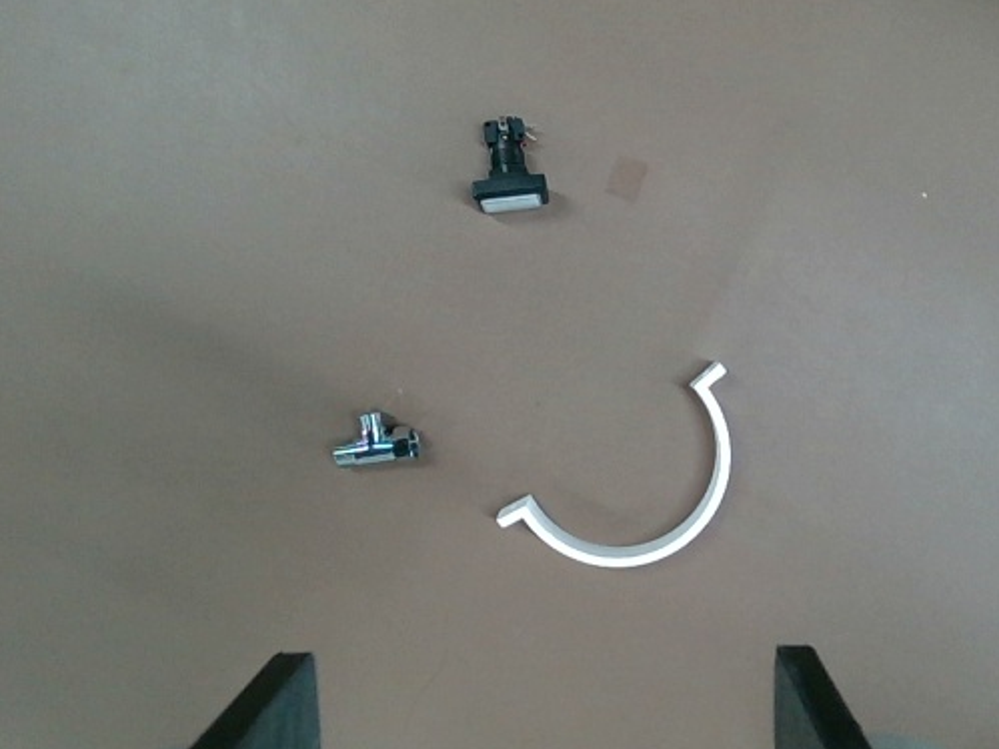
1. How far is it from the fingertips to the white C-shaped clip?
0.407 meters
